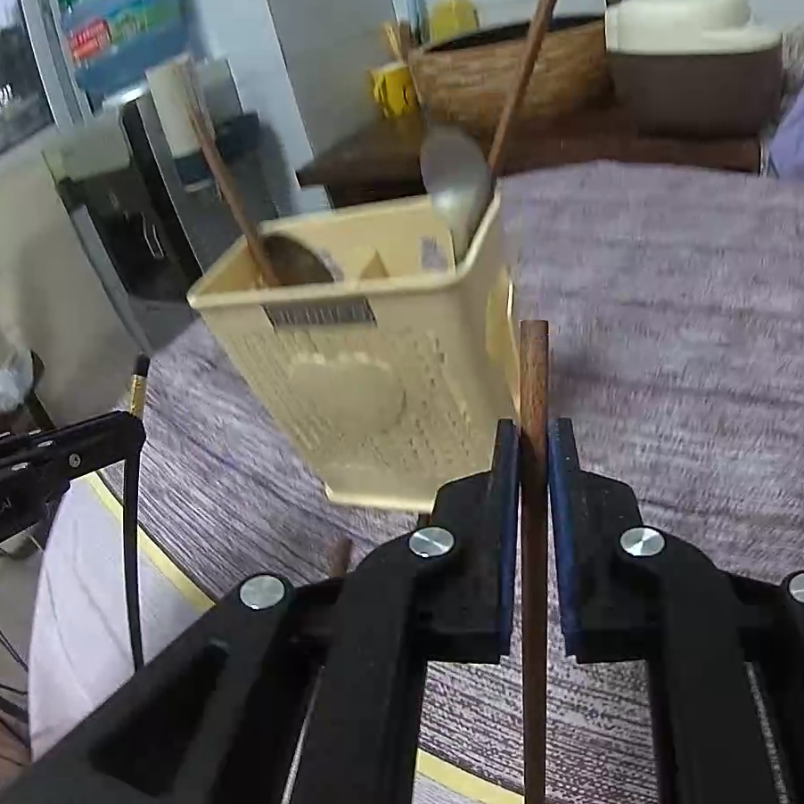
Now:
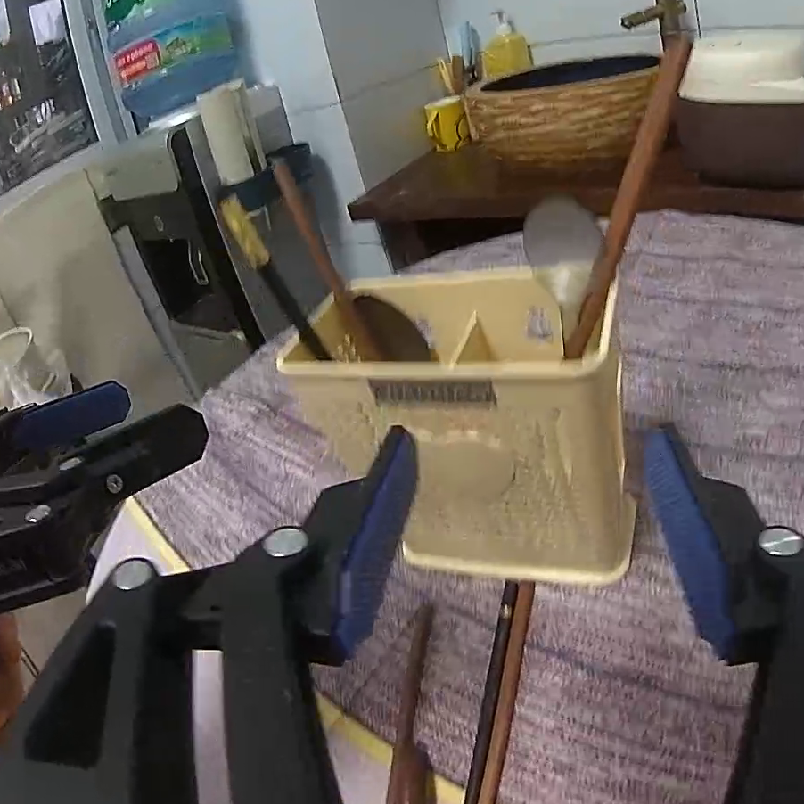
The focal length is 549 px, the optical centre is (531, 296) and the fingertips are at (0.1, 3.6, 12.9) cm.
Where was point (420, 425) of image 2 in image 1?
[314, 349]
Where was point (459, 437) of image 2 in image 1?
[350, 360]
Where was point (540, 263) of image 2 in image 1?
[435, 193]
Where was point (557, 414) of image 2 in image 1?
[431, 329]
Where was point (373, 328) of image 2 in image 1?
[280, 267]
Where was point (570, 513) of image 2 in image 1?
[463, 439]
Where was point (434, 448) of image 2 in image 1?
[330, 374]
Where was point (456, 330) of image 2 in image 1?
[357, 262]
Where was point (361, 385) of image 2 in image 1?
[258, 312]
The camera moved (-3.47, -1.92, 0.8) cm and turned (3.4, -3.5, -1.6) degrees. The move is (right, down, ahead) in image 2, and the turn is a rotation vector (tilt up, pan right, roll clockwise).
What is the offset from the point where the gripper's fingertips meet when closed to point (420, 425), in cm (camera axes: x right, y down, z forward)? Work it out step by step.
Same point in image 1: (314, 349)
Lens distortion: too large to triangulate
Estimated depth ≈ 21.6 cm
Right of the camera ≈ -4.5 cm
Down from the camera ≈ 5.2 cm
From the fingertips = (right, down, depth) - fingertips = (-4.5, 5.2, 21.6) - (0.1, 3.6, 12.9) = (-4.6, 1.6, 8.7) cm
Would the fingertips close on that exact spot? no
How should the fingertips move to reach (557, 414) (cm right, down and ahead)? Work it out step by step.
Same point in image 1: (431, 329)
Lens distortion: small
With the camera's turn undone = (431, 329) rotated by (-3.4, 3.5, 1.6) degrees = (464, 359)
Disparity in x = 464 - 557 = -93 px
Pixels from centre = 464 - 531 = -67 px
Depth = (focal length × move right - pixels from centre × move ahead) / disparity = (549 × (-3.47) - (-67) × 0.8) / (-93) = (-1905.03 - (-53.6)) / (-93) = -1851.43 / (-93) = 19.9 cm
Right of the camera = (x - centre x) × depth / focal length = (557 - 531) × 19.9 / 549 = 0.9 cm
Down from the camera = (y - centre y) × depth / focal length = (414 - 296) × 19.9 / 549 = 4.3 cm
From the fingertips = (right, down, depth) - fingertips = (0.9, 4.3, 19.9) - (0.1, 3.6, 12.9) = (0.8, 0.7, 7.0) cm
Would the fingertips close on that exact spot? no
